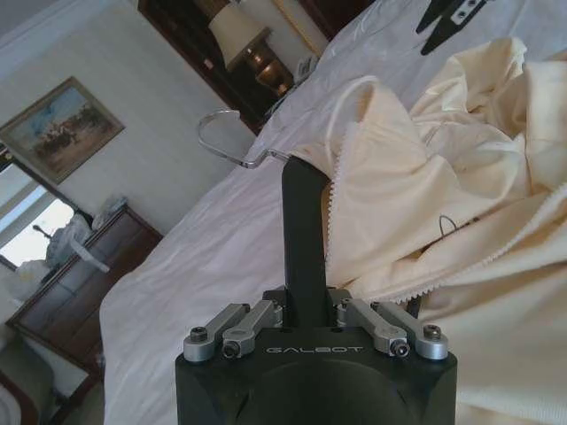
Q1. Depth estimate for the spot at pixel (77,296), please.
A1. 2.67 metres or so.

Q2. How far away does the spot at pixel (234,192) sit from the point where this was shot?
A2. Roughly 1.17 metres.

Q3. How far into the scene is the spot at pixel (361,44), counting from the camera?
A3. Somewhere near 1.13 metres.

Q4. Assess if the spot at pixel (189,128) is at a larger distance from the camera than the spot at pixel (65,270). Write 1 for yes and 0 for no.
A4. 1

